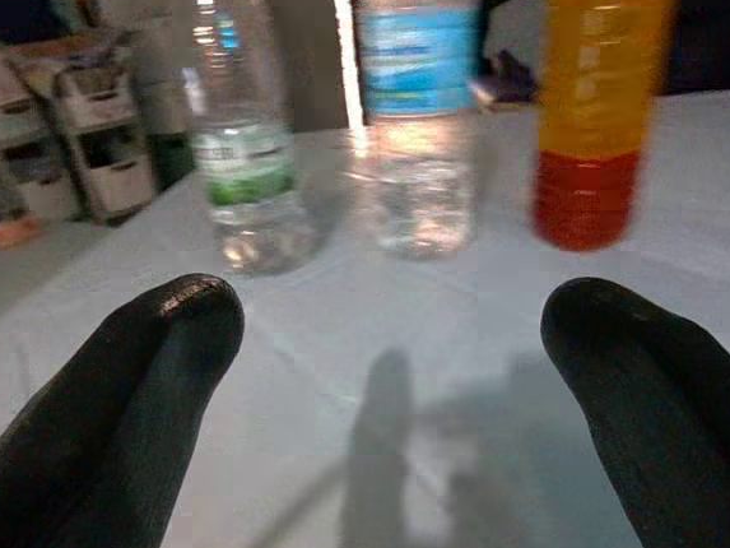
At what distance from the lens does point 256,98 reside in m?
0.29

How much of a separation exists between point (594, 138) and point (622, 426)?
246mm

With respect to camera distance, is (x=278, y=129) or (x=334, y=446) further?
(x=278, y=129)

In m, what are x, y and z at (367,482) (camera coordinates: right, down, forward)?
(0.001, 0.072, 0.179)

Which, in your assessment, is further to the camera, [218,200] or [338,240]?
[338,240]

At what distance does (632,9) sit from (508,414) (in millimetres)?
210

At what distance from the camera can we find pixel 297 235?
0.34 metres

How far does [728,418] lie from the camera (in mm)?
61

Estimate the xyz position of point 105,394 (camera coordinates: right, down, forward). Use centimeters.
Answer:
(-3.1, 1.5, 6.2)

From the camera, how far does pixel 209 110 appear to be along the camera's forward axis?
0.28 m

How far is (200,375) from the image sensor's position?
86 mm

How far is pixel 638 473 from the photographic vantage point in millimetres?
77

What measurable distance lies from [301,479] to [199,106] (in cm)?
20.4

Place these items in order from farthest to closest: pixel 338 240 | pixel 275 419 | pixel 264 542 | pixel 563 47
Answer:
pixel 338 240
pixel 563 47
pixel 275 419
pixel 264 542

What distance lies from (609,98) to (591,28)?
3.7 cm

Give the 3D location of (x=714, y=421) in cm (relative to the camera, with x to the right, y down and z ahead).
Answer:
(4.2, 1.8, 6.2)

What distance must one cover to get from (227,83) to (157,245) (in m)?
0.18

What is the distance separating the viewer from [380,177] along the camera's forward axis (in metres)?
0.32

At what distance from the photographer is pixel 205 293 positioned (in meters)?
0.09

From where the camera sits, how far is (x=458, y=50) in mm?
276

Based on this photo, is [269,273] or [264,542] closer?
[264,542]

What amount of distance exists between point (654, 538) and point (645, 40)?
267 millimetres

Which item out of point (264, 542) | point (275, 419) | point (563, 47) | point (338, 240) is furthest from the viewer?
point (338, 240)
